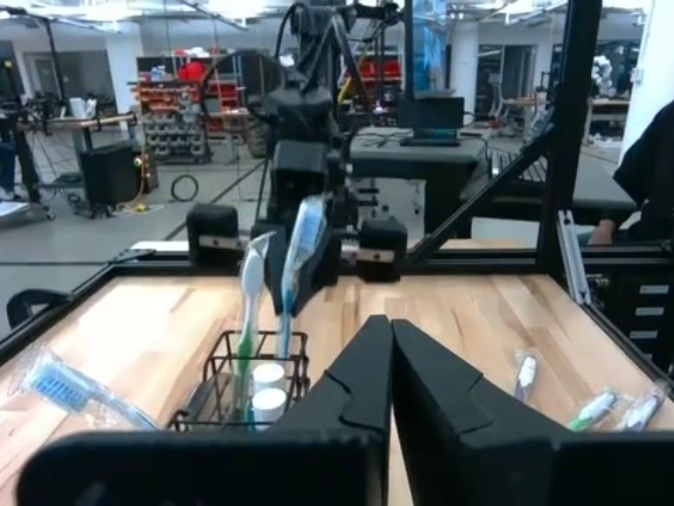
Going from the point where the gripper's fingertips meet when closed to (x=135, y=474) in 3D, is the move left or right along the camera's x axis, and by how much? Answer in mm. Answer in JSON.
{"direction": "left", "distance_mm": 29}

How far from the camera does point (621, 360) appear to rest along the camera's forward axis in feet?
1.844

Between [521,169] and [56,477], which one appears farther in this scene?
[521,169]

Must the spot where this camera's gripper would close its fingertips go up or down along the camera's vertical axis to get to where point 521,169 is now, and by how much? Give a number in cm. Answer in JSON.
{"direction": "up", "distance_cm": 15.2}

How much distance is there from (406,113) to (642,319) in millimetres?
854

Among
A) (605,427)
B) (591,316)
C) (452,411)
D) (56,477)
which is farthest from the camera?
(591,316)

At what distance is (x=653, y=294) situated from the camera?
0.799m

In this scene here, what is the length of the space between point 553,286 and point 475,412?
79.2 centimetres

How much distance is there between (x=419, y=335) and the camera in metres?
0.094

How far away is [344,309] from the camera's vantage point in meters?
0.687

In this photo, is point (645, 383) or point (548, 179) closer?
point (645, 383)

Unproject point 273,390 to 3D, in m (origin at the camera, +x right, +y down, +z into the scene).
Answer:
(-0.052, 0.113, 0.374)

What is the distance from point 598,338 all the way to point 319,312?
0.393m

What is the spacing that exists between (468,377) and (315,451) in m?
0.045

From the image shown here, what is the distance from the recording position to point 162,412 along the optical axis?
0.491 m

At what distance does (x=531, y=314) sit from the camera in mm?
676

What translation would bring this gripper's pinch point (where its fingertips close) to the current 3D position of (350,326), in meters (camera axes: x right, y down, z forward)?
(0.006, 0.083, 0.529)

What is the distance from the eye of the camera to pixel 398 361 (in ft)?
0.288

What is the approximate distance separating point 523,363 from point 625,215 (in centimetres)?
68.0

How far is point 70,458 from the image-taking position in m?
0.036

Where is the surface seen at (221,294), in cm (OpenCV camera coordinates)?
(-19.2, 6.9, 76.0)

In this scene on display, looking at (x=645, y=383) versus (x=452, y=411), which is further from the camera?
(x=645, y=383)

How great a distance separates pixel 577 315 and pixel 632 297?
21.6 centimetres

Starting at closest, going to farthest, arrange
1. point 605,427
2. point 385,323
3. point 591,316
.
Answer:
point 385,323, point 605,427, point 591,316

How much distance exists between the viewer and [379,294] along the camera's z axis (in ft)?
2.408

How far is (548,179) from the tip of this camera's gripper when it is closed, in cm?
69.2

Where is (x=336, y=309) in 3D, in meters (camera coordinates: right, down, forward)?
(-0.001, 0.086, 0.687)
